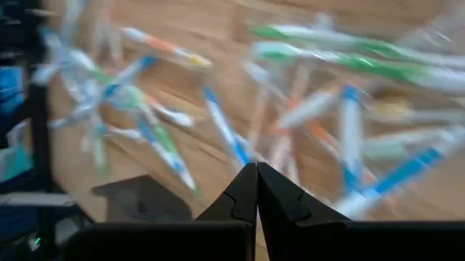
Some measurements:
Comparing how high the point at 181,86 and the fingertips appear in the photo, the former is higher.
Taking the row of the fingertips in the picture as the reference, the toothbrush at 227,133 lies above it.
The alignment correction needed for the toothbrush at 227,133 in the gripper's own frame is 2.3 centimetres to the left and 4.9 centimetres down.
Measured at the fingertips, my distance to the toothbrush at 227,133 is 18.0 centimetres.
